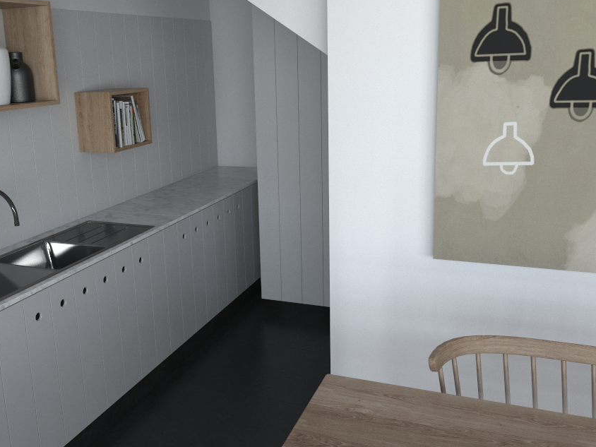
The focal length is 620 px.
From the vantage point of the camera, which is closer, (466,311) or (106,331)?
(466,311)

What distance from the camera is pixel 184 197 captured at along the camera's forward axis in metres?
4.12

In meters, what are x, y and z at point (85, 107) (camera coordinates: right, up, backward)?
(-1.21, 0.66, -3.47)

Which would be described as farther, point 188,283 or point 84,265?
point 188,283

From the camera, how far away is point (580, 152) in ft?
7.77

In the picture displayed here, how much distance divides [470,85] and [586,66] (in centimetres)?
40

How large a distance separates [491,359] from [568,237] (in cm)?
63

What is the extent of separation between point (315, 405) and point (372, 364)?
1.32 metres

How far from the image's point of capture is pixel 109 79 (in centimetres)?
377

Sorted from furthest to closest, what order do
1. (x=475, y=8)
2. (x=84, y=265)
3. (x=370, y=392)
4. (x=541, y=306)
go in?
1. (x=84, y=265)
2. (x=541, y=306)
3. (x=475, y=8)
4. (x=370, y=392)

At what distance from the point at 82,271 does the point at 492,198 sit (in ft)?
5.90

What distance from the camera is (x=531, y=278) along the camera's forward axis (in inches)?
103

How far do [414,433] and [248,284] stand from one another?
3.17 metres

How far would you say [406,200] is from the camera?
106 inches

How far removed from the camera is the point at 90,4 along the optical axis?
11.7 feet

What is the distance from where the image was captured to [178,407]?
330cm

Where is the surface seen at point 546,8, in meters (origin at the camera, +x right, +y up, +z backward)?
(0.89, 0.78, -2.28)

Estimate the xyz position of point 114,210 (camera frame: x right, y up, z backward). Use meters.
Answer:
(-1.13, 0.08, -3.79)

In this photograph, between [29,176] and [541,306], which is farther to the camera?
[29,176]

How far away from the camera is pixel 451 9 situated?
2.38 metres

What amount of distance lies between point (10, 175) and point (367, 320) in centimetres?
191

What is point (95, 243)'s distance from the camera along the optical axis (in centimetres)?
312

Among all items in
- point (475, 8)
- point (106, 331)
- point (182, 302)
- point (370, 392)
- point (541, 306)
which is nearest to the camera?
point (370, 392)
